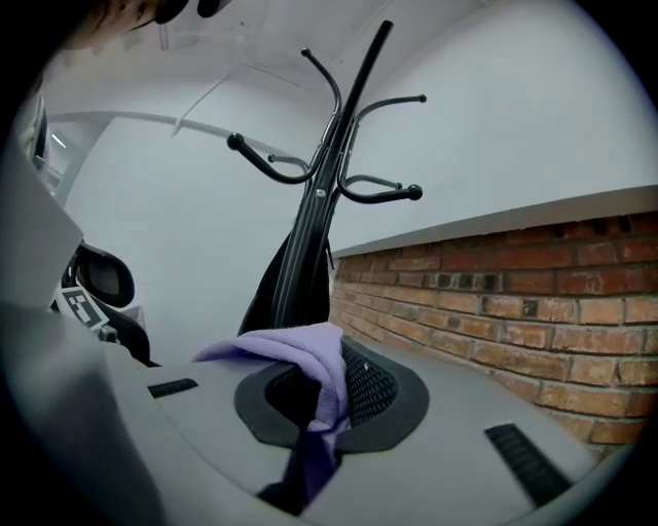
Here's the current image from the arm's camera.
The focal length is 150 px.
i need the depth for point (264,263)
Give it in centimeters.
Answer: Approximately 100 cm.
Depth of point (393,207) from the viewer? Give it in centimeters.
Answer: Approximately 49 cm.
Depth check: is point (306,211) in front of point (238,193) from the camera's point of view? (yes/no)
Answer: Yes.
